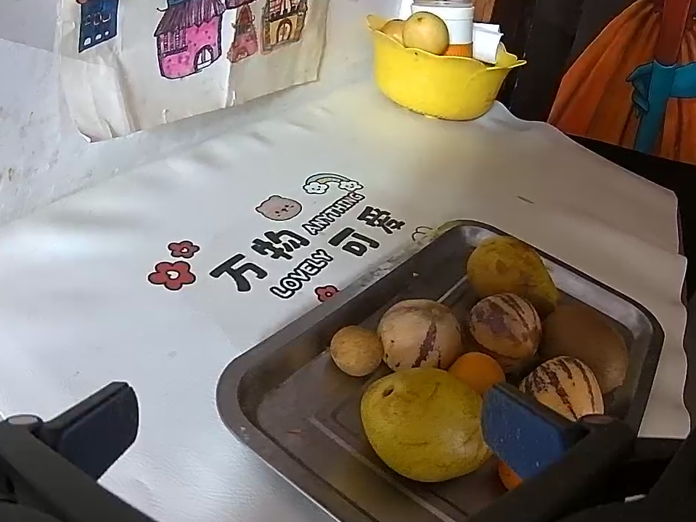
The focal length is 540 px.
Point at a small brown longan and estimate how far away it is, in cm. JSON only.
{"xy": [355, 348], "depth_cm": 29.4}
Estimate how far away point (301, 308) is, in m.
0.351
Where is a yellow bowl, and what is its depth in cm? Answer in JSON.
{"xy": [440, 86], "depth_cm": 62.7}
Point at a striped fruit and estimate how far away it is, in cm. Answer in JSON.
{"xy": [565, 384], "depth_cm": 25.7}
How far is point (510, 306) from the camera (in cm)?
30.3
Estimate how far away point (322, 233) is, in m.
0.428
